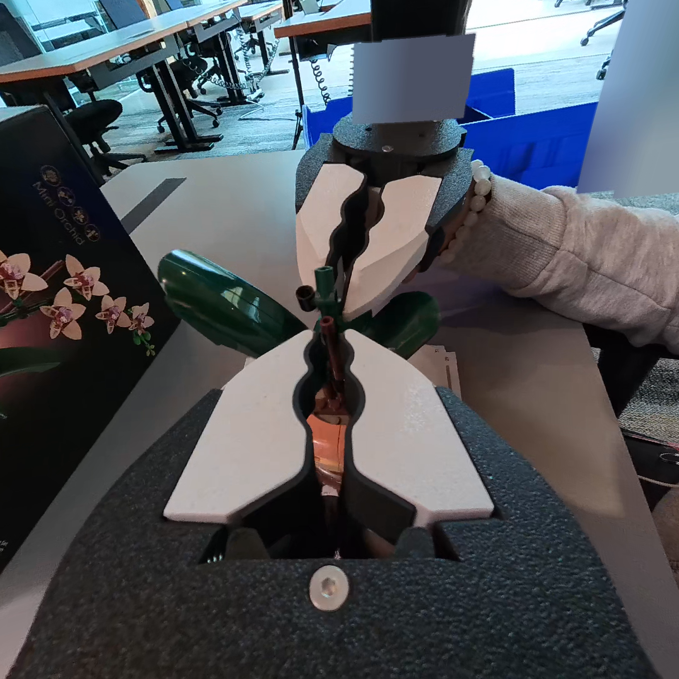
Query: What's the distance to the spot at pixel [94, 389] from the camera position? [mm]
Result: 256 millimetres
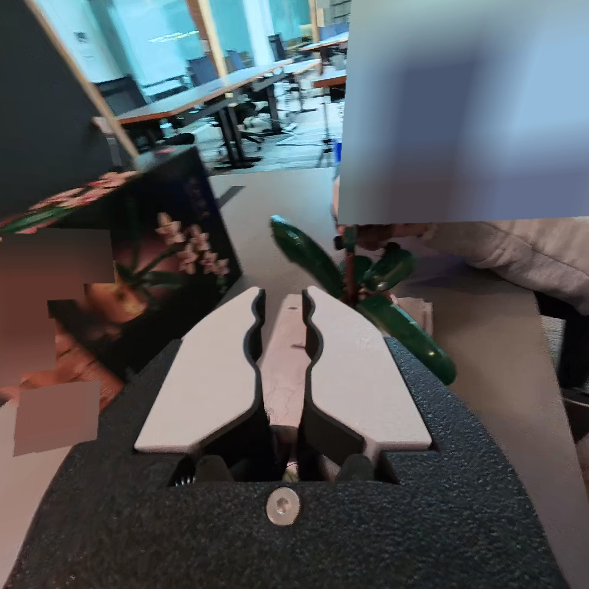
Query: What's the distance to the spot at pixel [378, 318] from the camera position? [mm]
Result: 223 millimetres
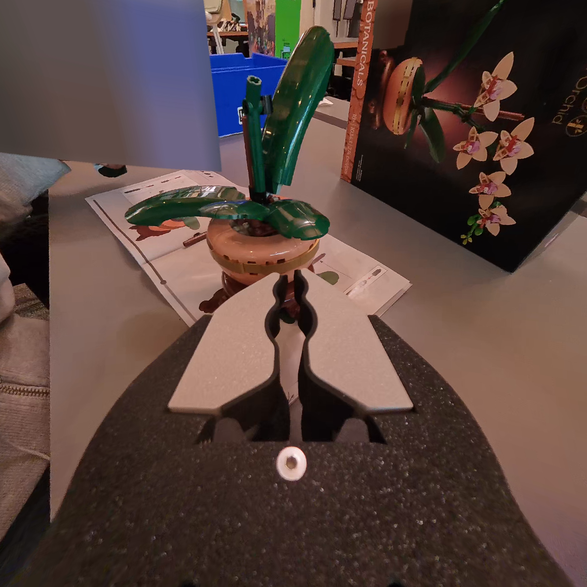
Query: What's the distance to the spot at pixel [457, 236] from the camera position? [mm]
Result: 269 millimetres
